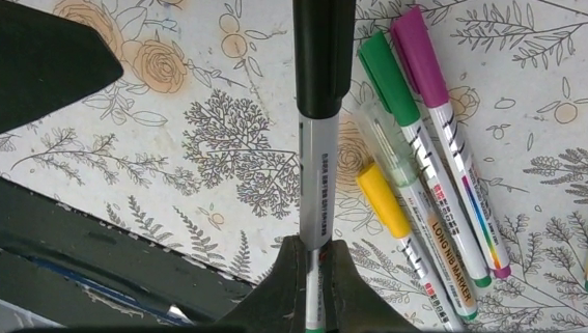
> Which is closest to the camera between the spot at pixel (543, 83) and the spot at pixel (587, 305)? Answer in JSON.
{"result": "spot at pixel (543, 83)"}
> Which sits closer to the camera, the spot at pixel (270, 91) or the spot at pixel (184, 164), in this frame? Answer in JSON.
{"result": "spot at pixel (270, 91)"}
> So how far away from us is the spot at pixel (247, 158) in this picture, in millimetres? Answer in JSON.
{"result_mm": 241}
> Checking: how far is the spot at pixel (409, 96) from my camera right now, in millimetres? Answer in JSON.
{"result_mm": 194}
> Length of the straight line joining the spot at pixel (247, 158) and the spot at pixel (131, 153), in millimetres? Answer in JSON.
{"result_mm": 70}
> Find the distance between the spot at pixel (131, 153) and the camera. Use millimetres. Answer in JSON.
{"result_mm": 261}
